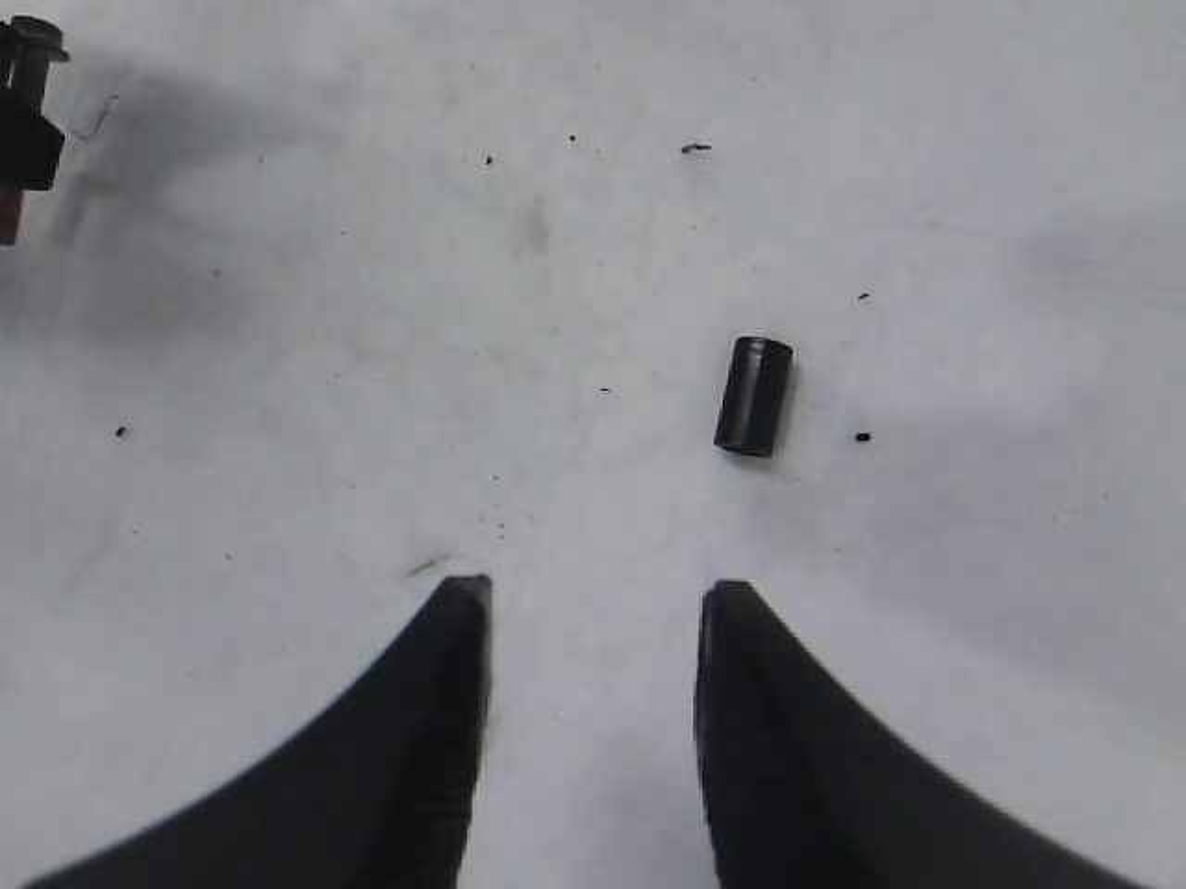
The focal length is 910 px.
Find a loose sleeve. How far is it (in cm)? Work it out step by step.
Position in the image: (755, 393)
Edge pixels: (742, 453), (767, 338)
Size in pixels = sqrt((767 - 742)^2 + (453 - 338)^2) = 118 px
Actual size: about 3.6 cm
Distance from the camera = focal length * actual size / size in pixels = 910 * 3.6 / 118 = 27.8 cm
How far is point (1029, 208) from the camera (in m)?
0.290
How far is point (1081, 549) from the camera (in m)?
0.269
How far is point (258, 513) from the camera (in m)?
0.304
